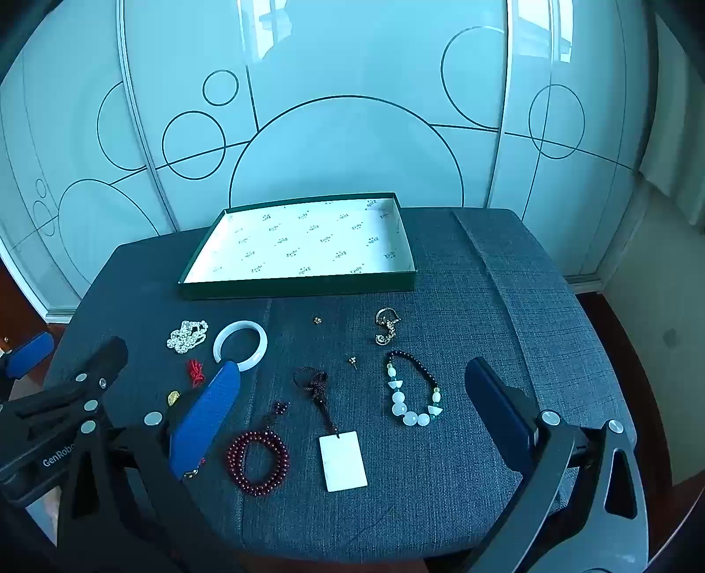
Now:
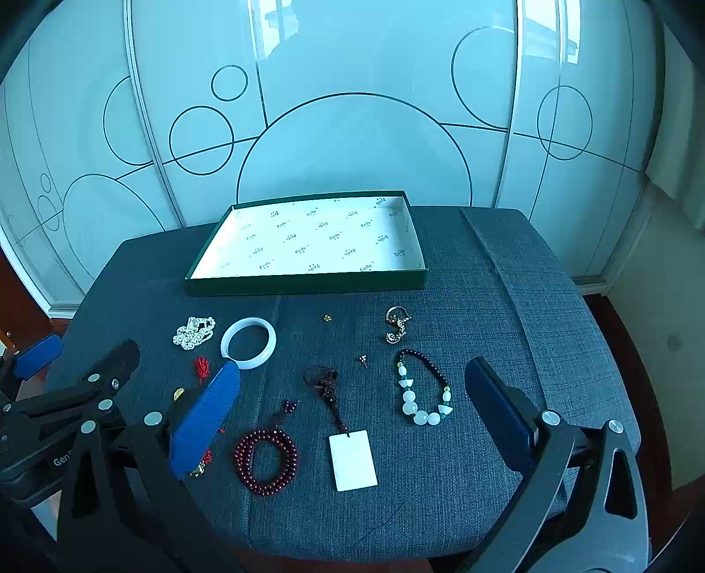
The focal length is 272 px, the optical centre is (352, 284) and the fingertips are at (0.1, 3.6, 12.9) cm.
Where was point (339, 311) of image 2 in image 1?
[330, 313]
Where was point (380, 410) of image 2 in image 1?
[369, 411]
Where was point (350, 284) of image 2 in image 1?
[340, 286]
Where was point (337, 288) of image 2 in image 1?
[327, 290]
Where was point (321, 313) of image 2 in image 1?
[311, 315]
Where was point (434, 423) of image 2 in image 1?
[424, 424]
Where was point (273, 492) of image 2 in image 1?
[265, 492]
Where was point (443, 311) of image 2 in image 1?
[433, 312]
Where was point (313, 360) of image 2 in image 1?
[304, 362]
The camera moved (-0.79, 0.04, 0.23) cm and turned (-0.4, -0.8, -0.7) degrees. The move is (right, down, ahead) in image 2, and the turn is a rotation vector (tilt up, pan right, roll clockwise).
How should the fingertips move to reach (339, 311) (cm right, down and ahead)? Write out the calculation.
Same point in image 1: (330, 313)
Lens distortion: small
Corrected for the turn = (330, 313) rotated by (0.4, 0.8, 0.7) degrees = (333, 311)
Parallax in x = 333 - 339 = -6 px, too small to triangulate
Depth by eye ≈ 32.4 cm
Right of the camera = (x - centre x) * depth / focal length = (339 - 352) * 32.4 / 272 = -1.5 cm
Down from the camera = (y - centre y) * depth / focal length = (311 - 284) * 32.4 / 272 = 3.2 cm
From the fingertips = (right, down, depth) - fingertips = (-1.5, 3.2, 32.4) - (0.1, 3.6, 12.9) = (-1.6, -0.4, 19.5) cm
Between the fingers? no
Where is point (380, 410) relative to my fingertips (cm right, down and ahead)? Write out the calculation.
Same point in image 1: (369, 411)
Lens distortion: small
Corrected for the turn = (369, 411) rotated by (0.4, 0.8, 0.7) degrees = (371, 409)
Parallax in x = 371 - 380 = -9 px, too small to triangulate
Depth by eye ≈ 23.5 cm
Right of the camera ≈ 2.6 cm
Down from the camera ≈ 11.8 cm
From the fingertips = (right, down, depth) - fingertips = (2.6, 11.8, 23.5) - (0.1, 3.6, 12.9) = (2.5, 8.2, 10.6) cm
Between the fingers? no
